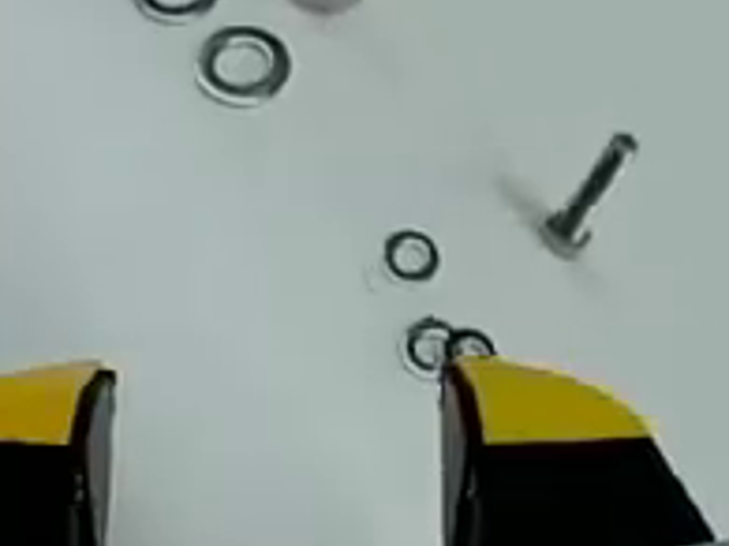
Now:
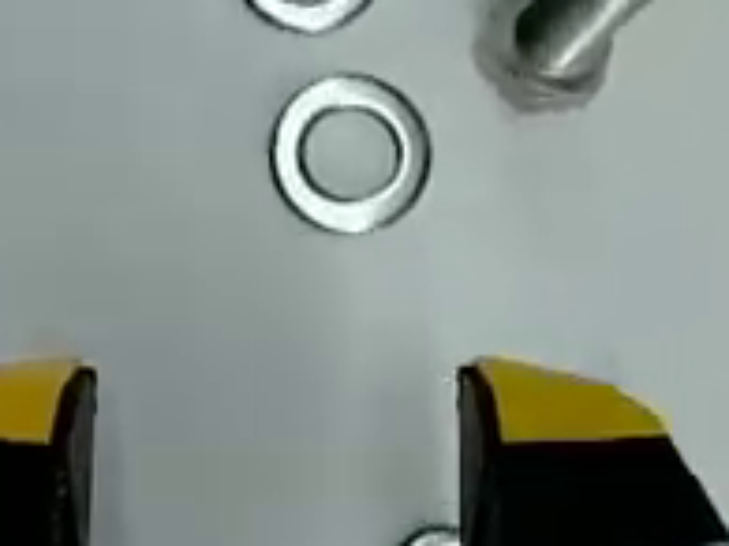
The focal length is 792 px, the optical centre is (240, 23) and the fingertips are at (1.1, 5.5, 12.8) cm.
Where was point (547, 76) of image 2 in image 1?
out of view
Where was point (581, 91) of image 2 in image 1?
out of view
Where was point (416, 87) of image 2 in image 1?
[264, 24]
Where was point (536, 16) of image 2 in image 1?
out of view
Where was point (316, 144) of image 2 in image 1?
[219, 67]
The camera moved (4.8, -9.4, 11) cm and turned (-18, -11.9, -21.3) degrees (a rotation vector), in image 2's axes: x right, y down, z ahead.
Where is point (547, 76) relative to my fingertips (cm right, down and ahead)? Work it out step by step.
Same point in image 1: out of view, so can't triangulate
Estimated depth ≈ 16.8 cm
Right of the camera ≈ 6.9 cm
Down from the camera ≈ 1.2 cm
Offset = (right, down, depth) - fingertips = (6.9, 1.2, 16.8) - (1.1, 5.5, 12.8) = (5.8, -4.3, 4.0) cm
Would closing now pinch that exact spot? no
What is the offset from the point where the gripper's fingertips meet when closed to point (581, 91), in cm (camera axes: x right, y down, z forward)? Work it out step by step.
Same point in image 1: out of view, so can't triangulate
Estimated depth ≈ 17.1 cm
Right of the camera ≈ 7.9 cm
Down from the camera ≈ 1.6 cm
Offset = (right, down, depth) - fingertips = (7.9, 1.6, 17.1) - (1.1, 5.5, 12.8) = (6.8, -3.9, 4.3) cm
Would closing now pinch that exact spot? no
